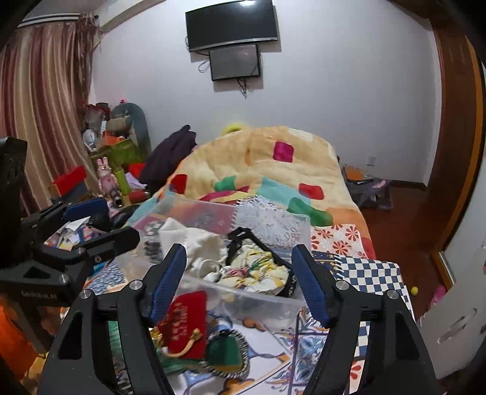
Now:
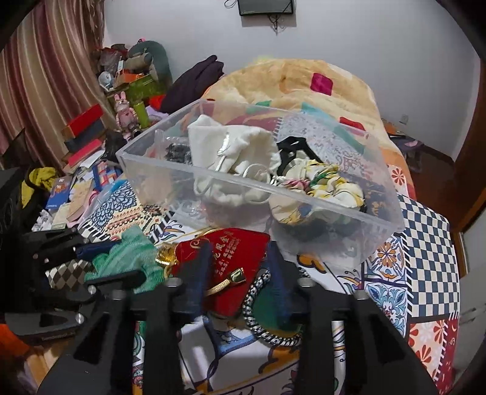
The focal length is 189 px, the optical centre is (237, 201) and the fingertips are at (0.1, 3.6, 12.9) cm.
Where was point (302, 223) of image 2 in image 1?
[238, 300]
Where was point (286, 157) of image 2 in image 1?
[234, 247]
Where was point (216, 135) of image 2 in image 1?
[178, 237]
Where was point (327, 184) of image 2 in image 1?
[259, 270]
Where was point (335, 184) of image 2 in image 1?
[265, 270]
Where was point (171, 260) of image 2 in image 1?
[158, 336]
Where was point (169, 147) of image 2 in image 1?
[146, 243]
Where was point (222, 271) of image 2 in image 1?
[185, 332]
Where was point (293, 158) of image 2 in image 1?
[240, 246]
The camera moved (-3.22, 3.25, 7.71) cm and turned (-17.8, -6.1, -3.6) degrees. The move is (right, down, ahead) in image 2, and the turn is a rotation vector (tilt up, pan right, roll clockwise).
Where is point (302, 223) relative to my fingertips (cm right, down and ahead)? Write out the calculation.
Same point in image 1: (238, 300)
Lens distortion: too large to triangulate
Estimated depth ≈ 12.9 cm
Right of the camera ≈ 4.6 cm
Down from the camera ≈ 1.5 cm
Offset = (right, down, depth) − fingertips = (4.6, 1.5, 12.9) − (0.1, 3.6, 12.9) = (4.5, -2.1, 0.0) cm
Between the fingers? no
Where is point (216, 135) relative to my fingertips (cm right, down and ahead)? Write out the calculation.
Same point in image 1: (178, 237)
Lens distortion: too large to triangulate
Estimated depth ≈ 17.3 cm
Right of the camera ≈ -2.1 cm
Down from the camera ≈ -6.4 cm
Offset = (right, down, depth) − fingertips = (-2.1, -6.4, 17.3) − (0.1, 3.6, 12.9) = (-2.2, -10.0, 4.4) cm
Between the fingers? no
